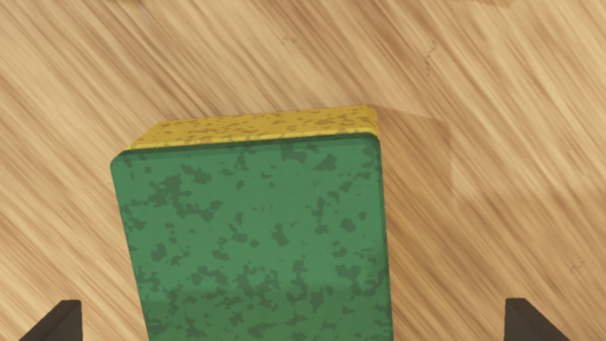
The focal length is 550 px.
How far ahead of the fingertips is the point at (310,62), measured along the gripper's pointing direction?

Around 0.010 meters forward.

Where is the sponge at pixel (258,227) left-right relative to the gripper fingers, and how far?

Looks like 0.007 meters to the left.

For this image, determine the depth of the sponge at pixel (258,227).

0.117 meters or so.

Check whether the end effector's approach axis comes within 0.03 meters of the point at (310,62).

No

